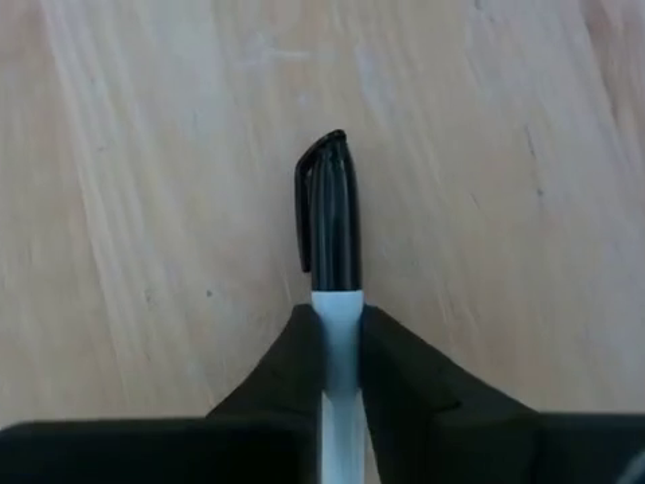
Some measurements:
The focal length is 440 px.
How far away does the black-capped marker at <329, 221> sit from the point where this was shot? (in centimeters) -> around 7.7 centimeters
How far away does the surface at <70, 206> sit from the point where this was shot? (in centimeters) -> around 7.9 centimeters
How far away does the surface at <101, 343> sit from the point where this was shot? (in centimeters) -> around 7.9 centimeters
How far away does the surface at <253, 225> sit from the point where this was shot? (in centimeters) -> around 7.9 centimeters
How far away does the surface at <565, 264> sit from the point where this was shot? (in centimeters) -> around 8.0 centimeters
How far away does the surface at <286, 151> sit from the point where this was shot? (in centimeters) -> around 8.1 centimeters
